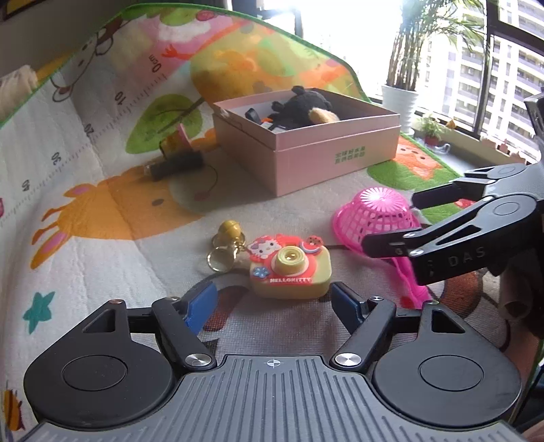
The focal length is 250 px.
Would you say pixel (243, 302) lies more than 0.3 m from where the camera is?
No.
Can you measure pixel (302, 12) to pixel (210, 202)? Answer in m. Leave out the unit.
3.060
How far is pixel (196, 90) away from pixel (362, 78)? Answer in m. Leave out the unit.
2.497
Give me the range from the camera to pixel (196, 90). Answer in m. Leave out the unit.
0.434
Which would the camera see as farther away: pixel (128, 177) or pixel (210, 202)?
pixel (128, 177)
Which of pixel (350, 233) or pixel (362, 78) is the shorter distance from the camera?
pixel (350, 233)
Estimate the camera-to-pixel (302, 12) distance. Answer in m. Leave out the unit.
2.127
